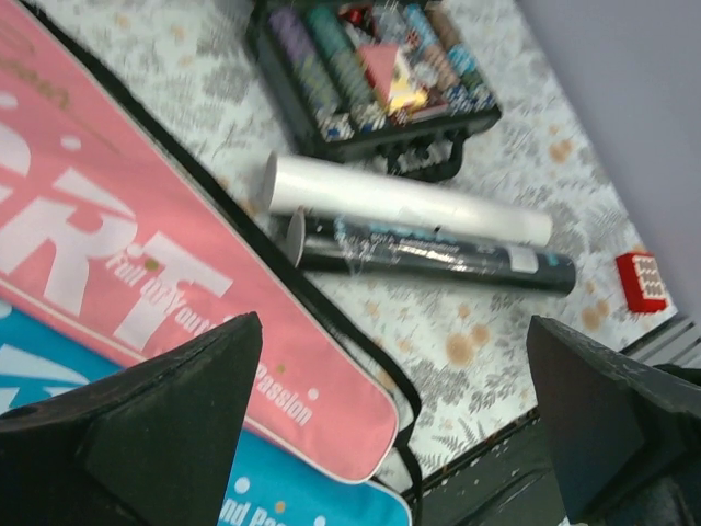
Prompt: For my lab report, what is the width of the dark tube at (345, 246)? Roughly is fine.
Response: 53 millimetres.

Prompt: Of the two, the white tube at (312, 185) and the pink cover at (78, 229), which is closest to the camera?
Response: The pink cover.

Prompt: How far does the blue cover at (7, 364) lie from the point of view of this shot? Roughly is fine.
Response: 362 millimetres.

Prompt: Estimate the true distance between the white tube at (312, 185) and the black strap at (332, 318). Roughly is fine.
Response: 146 millimetres.

